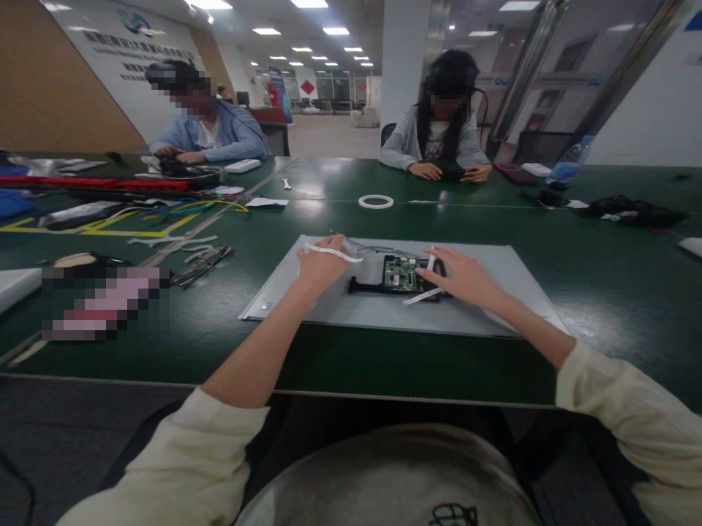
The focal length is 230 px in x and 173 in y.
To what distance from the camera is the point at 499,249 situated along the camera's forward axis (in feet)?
1.469

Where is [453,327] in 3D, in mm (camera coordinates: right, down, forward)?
(139, 115, 302)

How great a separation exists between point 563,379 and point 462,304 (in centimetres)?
14.5

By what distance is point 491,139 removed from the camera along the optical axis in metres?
2.598

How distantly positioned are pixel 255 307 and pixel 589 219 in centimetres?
89.9

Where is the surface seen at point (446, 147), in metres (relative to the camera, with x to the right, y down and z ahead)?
(0.488, -0.787, 1.072)

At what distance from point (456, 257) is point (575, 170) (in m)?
0.917

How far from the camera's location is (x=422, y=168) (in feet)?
2.737

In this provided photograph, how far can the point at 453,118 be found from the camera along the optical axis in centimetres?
95.5

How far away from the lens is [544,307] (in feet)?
1.066

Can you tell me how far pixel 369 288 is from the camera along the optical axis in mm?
365

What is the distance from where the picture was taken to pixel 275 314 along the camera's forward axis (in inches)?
11.35

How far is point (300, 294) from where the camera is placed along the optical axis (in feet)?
0.994

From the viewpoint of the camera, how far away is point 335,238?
39.2cm

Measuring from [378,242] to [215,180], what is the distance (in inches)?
28.41

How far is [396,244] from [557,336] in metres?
0.318

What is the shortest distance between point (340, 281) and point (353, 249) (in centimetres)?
10.7

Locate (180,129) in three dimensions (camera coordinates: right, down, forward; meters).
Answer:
(-0.924, -0.967, 1.278)
